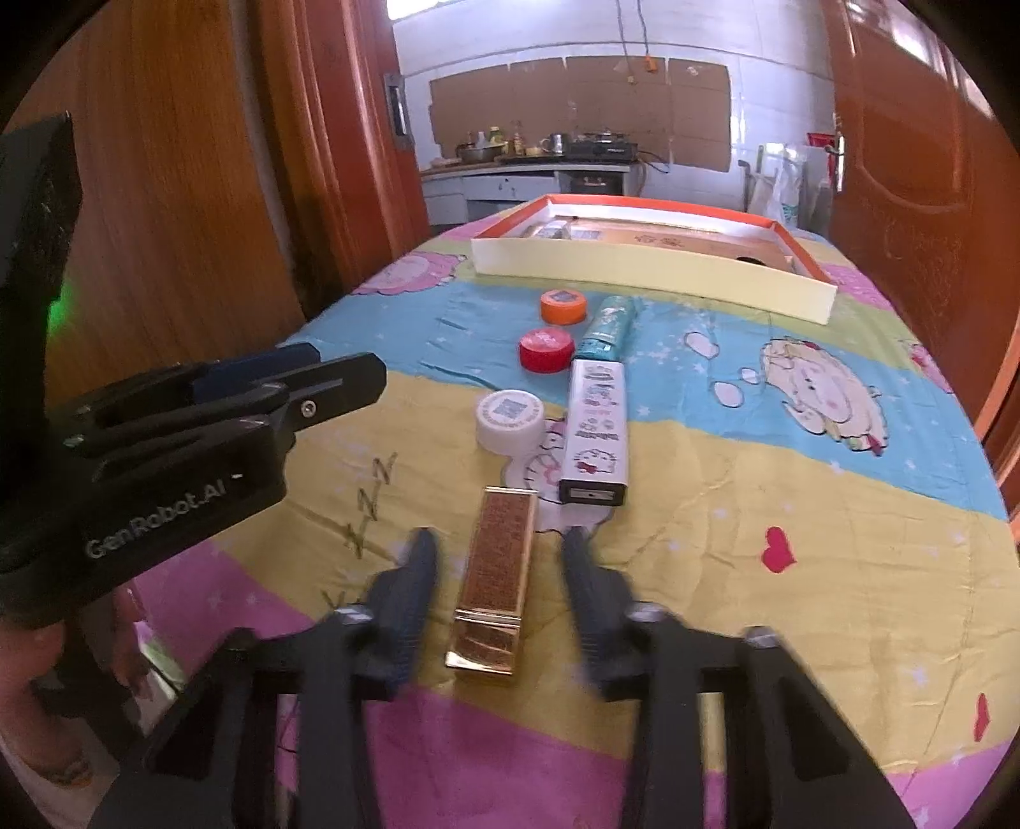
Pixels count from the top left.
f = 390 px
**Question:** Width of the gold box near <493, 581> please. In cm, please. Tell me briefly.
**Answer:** Best guess: 1.8 cm.

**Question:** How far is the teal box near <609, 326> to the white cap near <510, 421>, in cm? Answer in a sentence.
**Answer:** The distance is about 9.5 cm.

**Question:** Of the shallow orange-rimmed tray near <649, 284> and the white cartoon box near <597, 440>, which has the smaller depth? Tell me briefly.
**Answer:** the white cartoon box

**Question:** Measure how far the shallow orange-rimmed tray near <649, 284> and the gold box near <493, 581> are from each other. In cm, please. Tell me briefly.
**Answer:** About 25.1 cm.

